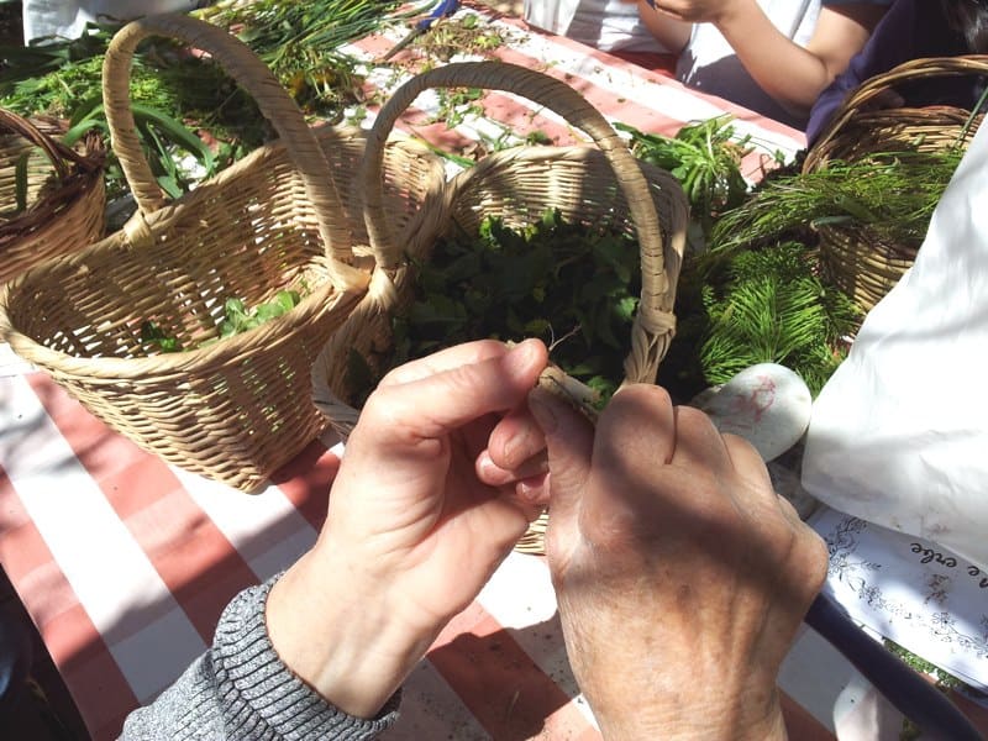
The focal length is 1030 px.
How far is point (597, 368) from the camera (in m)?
0.808
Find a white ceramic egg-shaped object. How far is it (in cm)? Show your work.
Location: (762, 408)
Opposite edges: (703, 400), (809, 414)
Apparent span = √((809 - 703)² + (414 - 400)²) = 107 px
Actual span ≈ 8.2 cm
Distance = focal length · actual span / apparent span = 1030 · 8.2 / 107 = 78.9 cm
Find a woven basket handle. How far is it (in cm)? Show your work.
Location: (579, 119)
Opposite edges: (404, 84), (671, 292)
Apparent span = √((671 - 404)² + (292 - 84)²) = 338 px
Actual span ≈ 23.0 cm
Distance = focal length · actual span / apparent span = 1030 · 23.0 / 338 = 70.1 cm
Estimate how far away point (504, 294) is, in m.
0.841
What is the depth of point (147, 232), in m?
0.885
